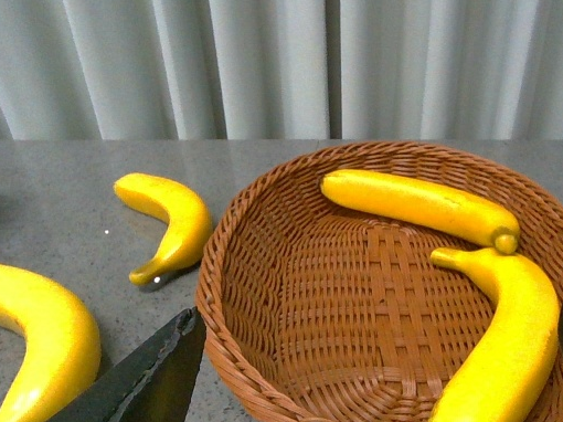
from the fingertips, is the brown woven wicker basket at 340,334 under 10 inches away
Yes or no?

yes

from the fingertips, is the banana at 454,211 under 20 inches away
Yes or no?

yes

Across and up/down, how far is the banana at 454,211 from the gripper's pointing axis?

3.6 inches right, 4.3 inches down

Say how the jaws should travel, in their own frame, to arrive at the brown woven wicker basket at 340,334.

0.1 inches left, 5.7 inches down, 5.5 inches forward

